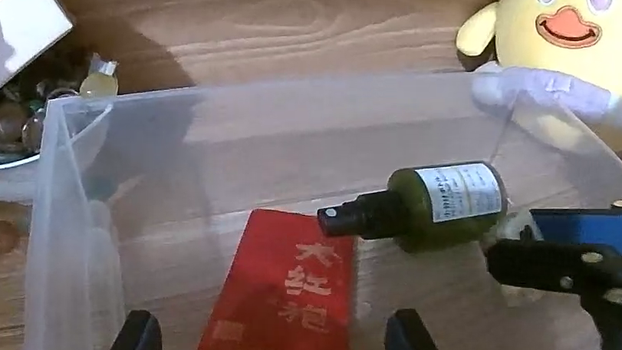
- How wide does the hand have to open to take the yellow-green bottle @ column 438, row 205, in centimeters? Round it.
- 4 cm
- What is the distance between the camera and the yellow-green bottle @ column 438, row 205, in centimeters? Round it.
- 21 cm
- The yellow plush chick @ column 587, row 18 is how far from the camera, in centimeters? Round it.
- 24 cm
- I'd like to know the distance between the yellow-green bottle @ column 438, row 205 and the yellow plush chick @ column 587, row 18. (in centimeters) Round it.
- 18 cm
